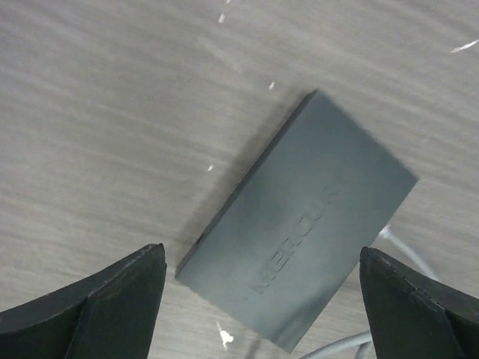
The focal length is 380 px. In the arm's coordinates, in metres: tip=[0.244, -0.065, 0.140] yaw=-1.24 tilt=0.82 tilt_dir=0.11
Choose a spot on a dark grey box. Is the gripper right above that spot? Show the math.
Dark grey box: at (303, 223)
Spot straight below the gripper: (227, 226)
Error right in the image ≈ 0.052 m
Error up in the image ≈ 0.001 m
Image right, in the arm's axes = (cos(yaw), sin(yaw)) = (cos(-1.24), sin(-1.24)) = (0.325, -0.946)
Image up, in the arm's axes = (-sin(yaw), cos(yaw)) = (0.946, 0.325)
Move = error right × image right + error up × image up = 0.052 × (0.325, -0.946) + 0.001 × (0.946, 0.325) = (0.018, -0.049) m
Goal = tip + move = (0.244, -0.065) + (0.018, -0.049) = (0.262, -0.114) m
Length of the move = √(0.018² + (-0.049)²) = 0.052 m
Lined up (within 0.02 m)? 0.052 ≥ 0.02, so no
